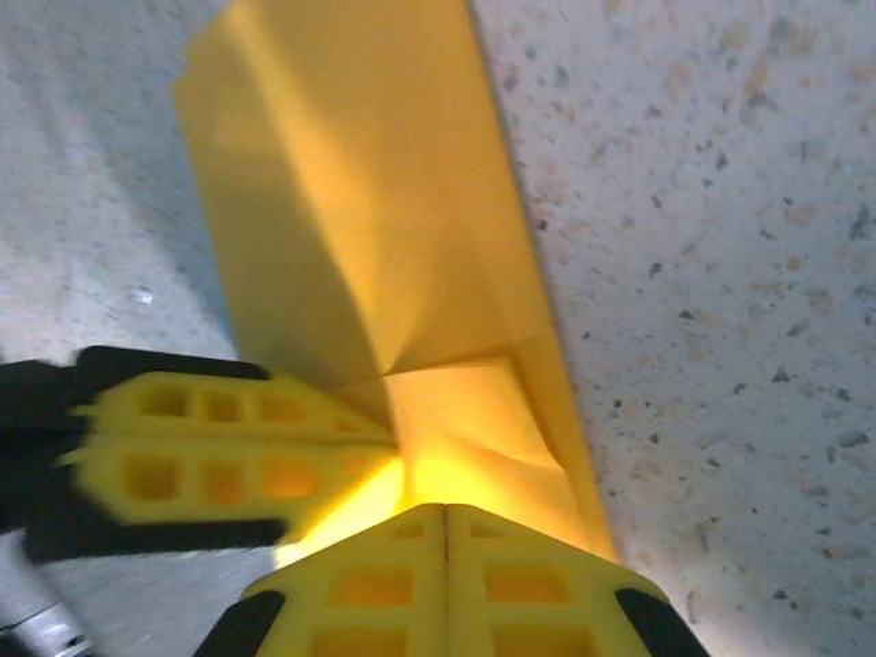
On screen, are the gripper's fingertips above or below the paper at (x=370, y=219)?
below
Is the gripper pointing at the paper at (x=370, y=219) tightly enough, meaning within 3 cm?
no
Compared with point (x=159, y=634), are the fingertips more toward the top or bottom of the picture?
top
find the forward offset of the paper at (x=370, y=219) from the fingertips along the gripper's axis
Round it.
5 cm
